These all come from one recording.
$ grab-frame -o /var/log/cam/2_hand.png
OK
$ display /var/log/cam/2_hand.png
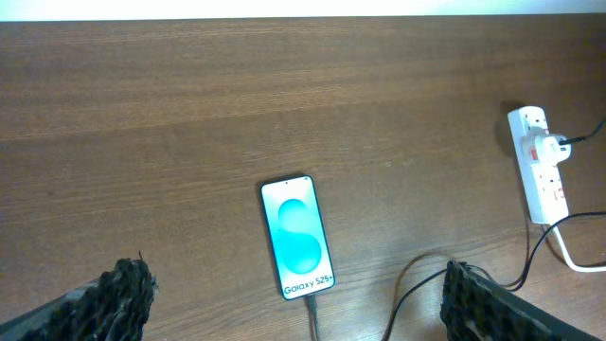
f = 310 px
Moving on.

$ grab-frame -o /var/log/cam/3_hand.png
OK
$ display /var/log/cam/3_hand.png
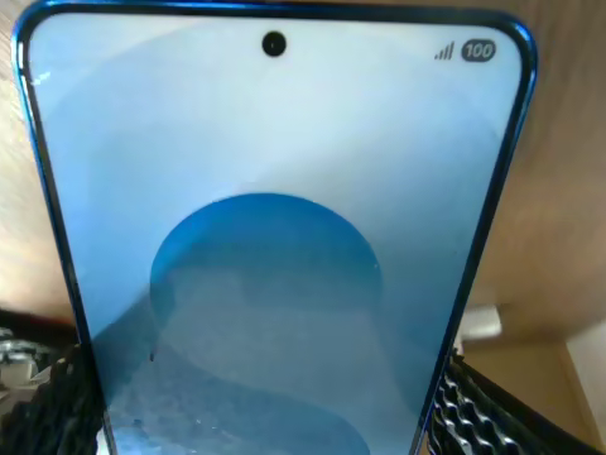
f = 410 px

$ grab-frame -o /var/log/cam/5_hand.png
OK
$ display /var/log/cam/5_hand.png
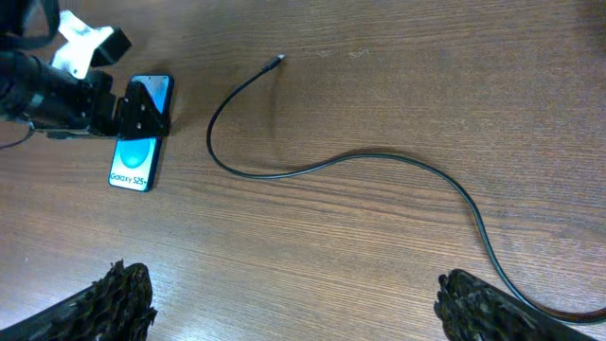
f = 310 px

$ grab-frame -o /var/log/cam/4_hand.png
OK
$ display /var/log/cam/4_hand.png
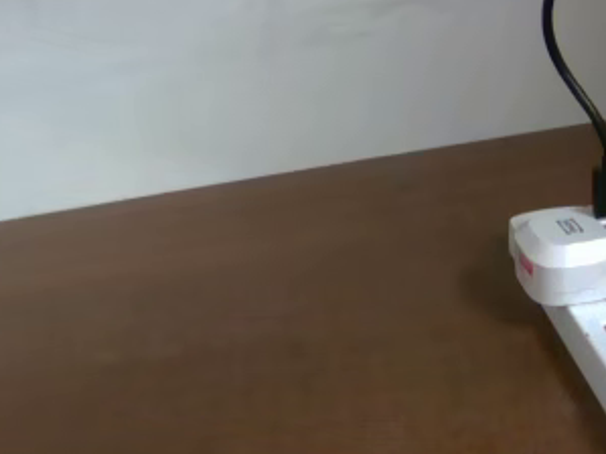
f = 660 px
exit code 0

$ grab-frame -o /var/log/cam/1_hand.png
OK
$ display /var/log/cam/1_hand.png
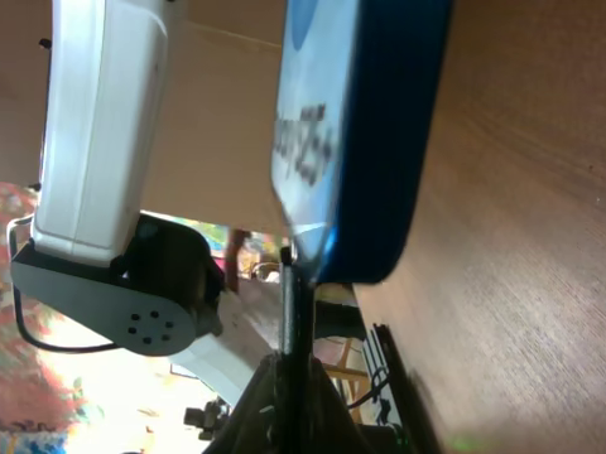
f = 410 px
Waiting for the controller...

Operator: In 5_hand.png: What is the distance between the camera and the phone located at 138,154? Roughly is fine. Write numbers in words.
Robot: Forty-one centimetres.
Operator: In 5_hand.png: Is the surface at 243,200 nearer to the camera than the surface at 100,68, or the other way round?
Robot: The surface at 243,200.
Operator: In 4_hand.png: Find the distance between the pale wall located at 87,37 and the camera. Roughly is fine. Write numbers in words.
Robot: Fifty-six centimetres.
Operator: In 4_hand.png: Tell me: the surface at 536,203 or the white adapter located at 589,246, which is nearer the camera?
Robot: The white adapter located at 589,246.
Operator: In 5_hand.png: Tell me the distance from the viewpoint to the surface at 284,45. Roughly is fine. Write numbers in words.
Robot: Thirty-six centimetres.
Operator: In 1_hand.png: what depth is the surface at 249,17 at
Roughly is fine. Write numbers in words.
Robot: Seventy-six centimetres.
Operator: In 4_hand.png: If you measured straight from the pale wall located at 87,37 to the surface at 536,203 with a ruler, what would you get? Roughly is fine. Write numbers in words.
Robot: Thirty-nine centimetres.
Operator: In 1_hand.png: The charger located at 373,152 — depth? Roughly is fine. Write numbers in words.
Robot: Four centimetres.
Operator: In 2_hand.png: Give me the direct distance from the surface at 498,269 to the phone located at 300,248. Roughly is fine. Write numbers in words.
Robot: Thirty-five centimetres.
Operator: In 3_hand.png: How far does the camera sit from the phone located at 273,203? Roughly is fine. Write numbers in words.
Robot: Seven centimetres.
